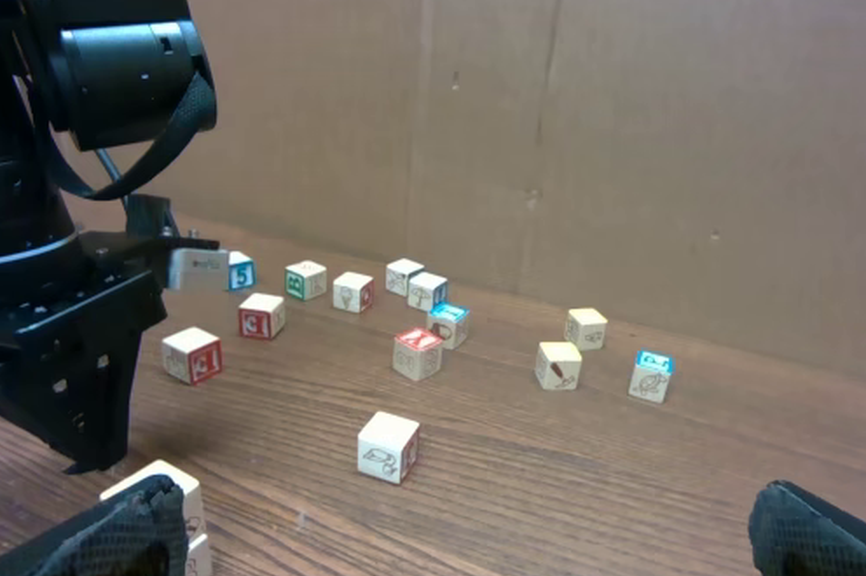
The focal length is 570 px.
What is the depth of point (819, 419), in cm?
48.5
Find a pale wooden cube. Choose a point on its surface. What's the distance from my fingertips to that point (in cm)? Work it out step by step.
Where the fingertips would meet: at (480, 508), depth ≈ 9.5 cm
Pale wooden cube: at (388, 435), depth ≈ 35.8 cm
Ahead = object depth − fingertip depth = 35.8 − 9.5 = 26.3 cm
Right of the fingertips ≈ -5.9 cm
Down from the fingertips ≈ 5.1 cm
Straight-line distance = √(ahead² + right² + down²) = √(26.3² + (-5.9)² + 5.1²) = 27.4 cm
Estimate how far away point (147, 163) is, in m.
0.253
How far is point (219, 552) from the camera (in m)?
0.301
